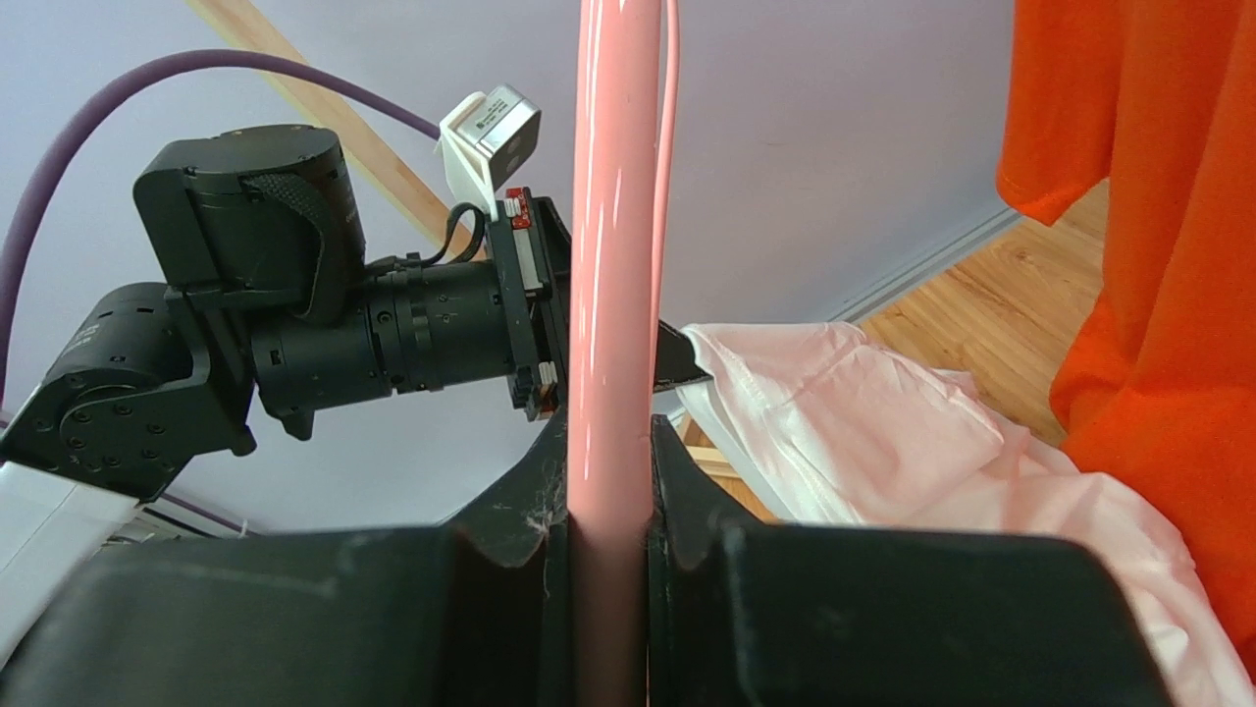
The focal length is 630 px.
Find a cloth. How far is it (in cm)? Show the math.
Position in the image: (852, 430)
Endpoints: (698, 364), (1207, 603)
Span in pixels = sqrt((1207 - 698)**2 + (603 - 364)**2) = 562 px
Real span ~ 30.9 cm
Depth = focal length * real span / span in pixels = 630 * 30.9 / 562 = 34.6 cm
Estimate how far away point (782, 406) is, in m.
0.321
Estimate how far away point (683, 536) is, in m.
0.076
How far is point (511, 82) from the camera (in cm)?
51.9
